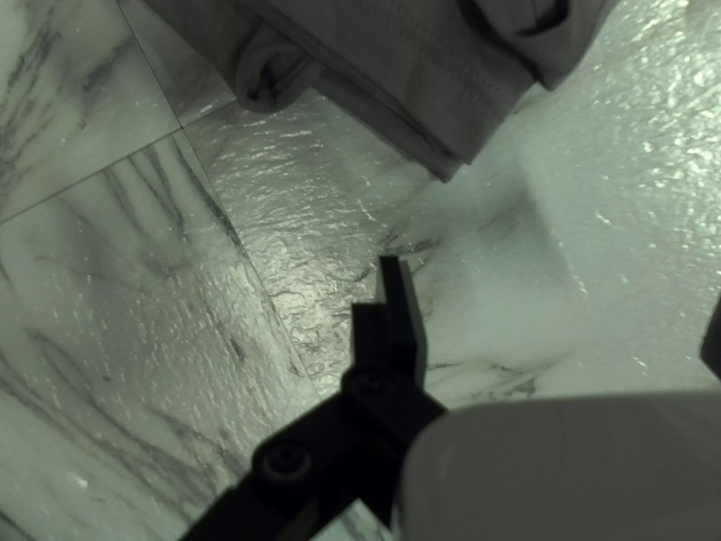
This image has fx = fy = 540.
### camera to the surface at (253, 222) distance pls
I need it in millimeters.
I'd say 248 mm.

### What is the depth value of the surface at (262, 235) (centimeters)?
It's 24.9 cm away.

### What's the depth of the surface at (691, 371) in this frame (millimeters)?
About 242 mm.

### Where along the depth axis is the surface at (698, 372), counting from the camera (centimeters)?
Depth: 24.1 cm.

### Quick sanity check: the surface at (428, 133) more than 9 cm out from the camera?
Yes.

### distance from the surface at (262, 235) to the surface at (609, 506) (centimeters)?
20.5 cm

